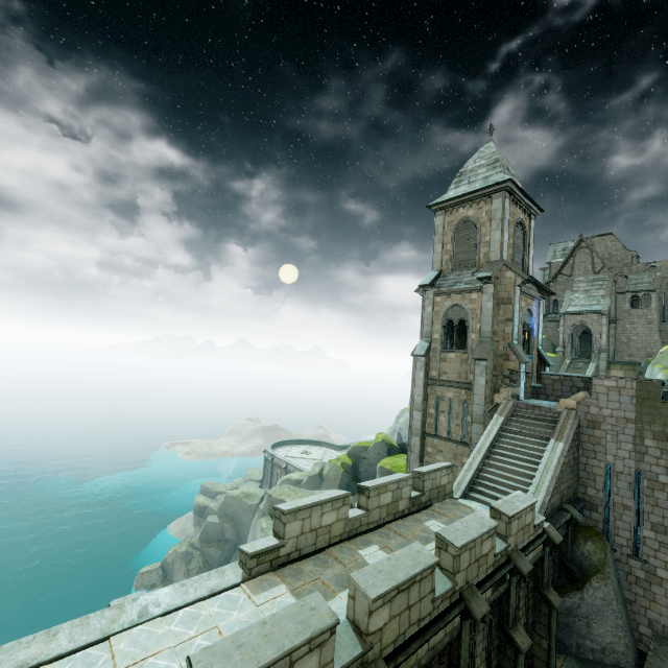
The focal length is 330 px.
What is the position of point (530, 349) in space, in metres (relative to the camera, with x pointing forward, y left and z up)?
(21.64, -12.75, -0.98)

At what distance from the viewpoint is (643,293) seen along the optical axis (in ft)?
128

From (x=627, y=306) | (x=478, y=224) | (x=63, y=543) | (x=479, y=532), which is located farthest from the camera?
(x=63, y=543)

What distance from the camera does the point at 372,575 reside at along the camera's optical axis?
21.4ft

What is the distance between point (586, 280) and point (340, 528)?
47887mm

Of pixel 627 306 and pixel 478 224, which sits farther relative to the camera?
pixel 627 306

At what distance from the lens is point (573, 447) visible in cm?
1488

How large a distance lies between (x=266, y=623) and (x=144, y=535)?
67.1 m

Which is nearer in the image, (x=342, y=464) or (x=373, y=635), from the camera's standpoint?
(x=373, y=635)

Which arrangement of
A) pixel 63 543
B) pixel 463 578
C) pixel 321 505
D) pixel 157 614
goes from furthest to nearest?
pixel 63 543, pixel 321 505, pixel 463 578, pixel 157 614

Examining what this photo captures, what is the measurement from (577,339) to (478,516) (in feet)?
145

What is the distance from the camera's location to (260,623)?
5121 mm

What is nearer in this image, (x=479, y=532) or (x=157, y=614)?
(x=157, y=614)

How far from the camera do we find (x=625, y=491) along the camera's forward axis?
14172 millimetres

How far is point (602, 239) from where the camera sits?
161ft

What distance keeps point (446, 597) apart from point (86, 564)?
61965 mm

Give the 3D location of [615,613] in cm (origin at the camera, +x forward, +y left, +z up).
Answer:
(1257, -1059, -1051)

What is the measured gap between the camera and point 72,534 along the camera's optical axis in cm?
5453

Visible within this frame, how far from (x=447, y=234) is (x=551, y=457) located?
1553 centimetres

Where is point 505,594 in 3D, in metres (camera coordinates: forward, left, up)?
(9.87, -5.07, -7.69)

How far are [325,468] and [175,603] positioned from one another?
25837mm

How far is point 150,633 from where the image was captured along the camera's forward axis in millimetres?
6391

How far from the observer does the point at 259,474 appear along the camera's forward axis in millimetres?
61156
